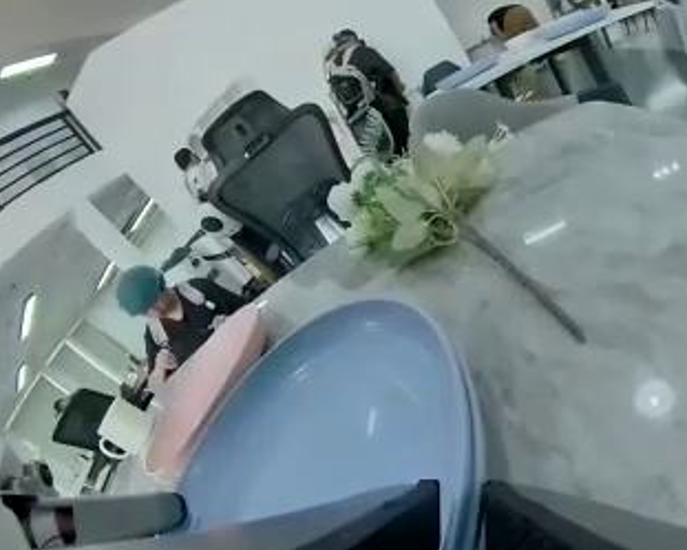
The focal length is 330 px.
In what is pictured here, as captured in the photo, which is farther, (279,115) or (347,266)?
(279,115)

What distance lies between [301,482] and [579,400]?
15.5 centimetres

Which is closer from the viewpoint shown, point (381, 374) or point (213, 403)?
point (381, 374)

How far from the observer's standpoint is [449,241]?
0.263m

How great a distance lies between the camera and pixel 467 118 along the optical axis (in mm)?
714

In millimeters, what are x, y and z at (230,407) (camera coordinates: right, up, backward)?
(-86, -92, -239)

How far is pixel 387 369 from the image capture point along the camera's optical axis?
17.8 centimetres

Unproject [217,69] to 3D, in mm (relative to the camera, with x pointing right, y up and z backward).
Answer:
(-1394, 2094, -3373)

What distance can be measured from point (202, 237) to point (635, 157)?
4161 mm

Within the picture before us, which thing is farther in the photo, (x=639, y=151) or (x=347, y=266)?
(x=347, y=266)

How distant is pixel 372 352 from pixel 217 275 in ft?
13.270

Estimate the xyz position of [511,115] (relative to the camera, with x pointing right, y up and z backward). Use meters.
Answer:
(0.381, 0.407, -0.716)

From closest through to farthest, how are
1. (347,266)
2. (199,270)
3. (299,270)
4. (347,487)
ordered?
(347,487), (347,266), (299,270), (199,270)

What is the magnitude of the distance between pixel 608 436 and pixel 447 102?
0.809 meters

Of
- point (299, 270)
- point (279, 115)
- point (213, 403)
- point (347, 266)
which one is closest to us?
point (213, 403)

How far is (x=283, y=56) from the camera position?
3.242 metres

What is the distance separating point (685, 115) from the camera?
121.7cm

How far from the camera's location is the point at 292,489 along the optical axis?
175 mm

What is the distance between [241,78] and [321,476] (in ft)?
13.129

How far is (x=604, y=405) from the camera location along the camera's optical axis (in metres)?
0.096

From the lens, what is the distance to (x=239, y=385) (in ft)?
0.805

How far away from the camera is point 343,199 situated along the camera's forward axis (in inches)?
14.07

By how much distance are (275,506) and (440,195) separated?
0.261 meters
